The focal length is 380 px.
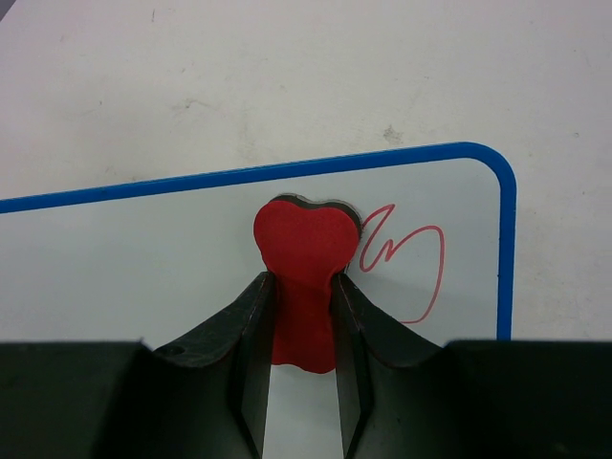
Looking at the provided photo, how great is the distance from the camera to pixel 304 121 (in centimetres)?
33.1

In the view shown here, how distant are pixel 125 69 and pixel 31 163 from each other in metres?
0.13

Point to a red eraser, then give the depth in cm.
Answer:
(304, 245), 13.5 cm

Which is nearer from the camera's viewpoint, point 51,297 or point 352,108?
point 51,297

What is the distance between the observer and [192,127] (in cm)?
34.8

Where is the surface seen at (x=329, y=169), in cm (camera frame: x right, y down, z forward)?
(1.0, -2.3, 14.8)

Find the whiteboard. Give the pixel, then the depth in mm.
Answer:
(143, 258), 165 mm

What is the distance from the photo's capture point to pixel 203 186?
0.504ft

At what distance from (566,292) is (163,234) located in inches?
10.31

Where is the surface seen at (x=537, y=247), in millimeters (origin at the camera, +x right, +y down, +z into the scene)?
(168, 14, 268)

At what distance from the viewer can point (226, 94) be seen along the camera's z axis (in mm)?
355

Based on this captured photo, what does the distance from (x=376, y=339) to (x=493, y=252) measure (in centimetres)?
9.4

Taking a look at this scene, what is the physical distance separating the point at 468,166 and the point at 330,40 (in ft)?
0.88

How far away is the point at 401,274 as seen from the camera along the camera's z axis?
0.16 metres

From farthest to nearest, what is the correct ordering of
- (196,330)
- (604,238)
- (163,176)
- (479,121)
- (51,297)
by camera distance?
(163,176) → (479,121) → (604,238) → (51,297) → (196,330)

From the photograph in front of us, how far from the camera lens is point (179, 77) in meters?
0.37

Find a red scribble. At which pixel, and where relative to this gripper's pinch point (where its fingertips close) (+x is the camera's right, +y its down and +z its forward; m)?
(442,253), offset (0.059, -0.008, 0.004)

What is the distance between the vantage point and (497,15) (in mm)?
337

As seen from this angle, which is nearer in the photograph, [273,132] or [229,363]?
[229,363]

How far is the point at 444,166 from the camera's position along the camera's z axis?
14.3cm
